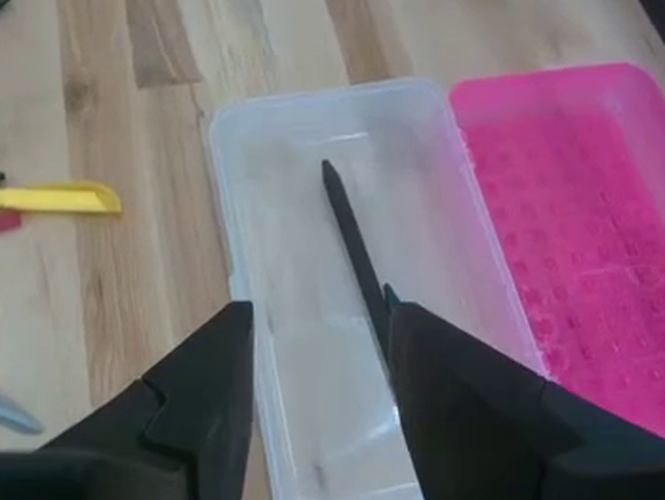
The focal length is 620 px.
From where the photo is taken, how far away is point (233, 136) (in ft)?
1.122

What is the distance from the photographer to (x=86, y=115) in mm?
350

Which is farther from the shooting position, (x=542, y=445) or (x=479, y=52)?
(x=479, y=52)

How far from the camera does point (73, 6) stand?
0.377m

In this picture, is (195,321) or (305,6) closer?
(195,321)

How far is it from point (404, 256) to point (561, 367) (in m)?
0.097

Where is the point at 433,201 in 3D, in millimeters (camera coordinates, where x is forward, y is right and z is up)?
(363, 57, 28)

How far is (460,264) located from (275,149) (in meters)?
0.122

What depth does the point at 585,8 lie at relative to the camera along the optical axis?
0.447 meters

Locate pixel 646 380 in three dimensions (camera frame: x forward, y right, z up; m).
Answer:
(0.344, 0.161, -0.067)

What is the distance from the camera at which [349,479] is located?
0.301 meters

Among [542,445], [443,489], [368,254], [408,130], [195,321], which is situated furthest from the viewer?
[408,130]

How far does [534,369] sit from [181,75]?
0.256 metres

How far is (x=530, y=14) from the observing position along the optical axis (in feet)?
1.431

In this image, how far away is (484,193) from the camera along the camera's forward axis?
371 mm

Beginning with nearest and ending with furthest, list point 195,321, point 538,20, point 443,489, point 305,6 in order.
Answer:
point 443,489, point 195,321, point 305,6, point 538,20

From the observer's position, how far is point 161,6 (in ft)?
1.274

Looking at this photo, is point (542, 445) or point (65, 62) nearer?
point (542, 445)

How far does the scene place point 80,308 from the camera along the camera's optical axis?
12.16 inches

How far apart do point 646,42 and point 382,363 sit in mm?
300

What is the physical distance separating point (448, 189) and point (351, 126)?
2.65 inches

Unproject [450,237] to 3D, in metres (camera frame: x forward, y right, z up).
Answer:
(0.351, 0.064, 0.007)

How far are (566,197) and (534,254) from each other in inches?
1.76
